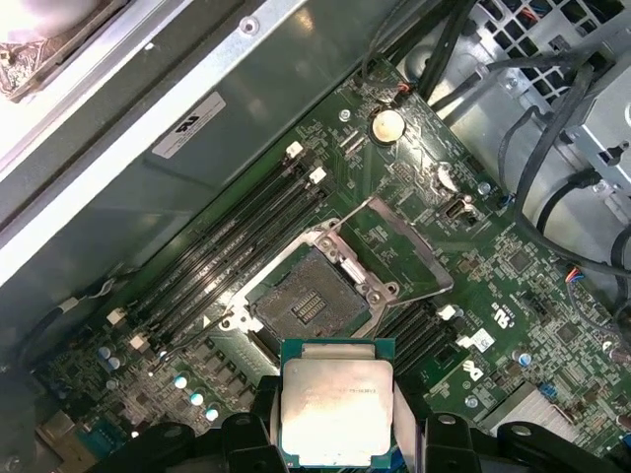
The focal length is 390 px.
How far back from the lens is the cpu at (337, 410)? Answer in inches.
It's about 5.9in away.

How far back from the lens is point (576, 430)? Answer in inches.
It's about 10.1in away.

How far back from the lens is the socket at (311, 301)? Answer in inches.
It's about 9.9in away.

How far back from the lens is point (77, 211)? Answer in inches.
It's about 4.0in away.

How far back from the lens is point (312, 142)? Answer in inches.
It's about 9.8in away.

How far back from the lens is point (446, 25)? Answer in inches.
It's about 10.0in away.

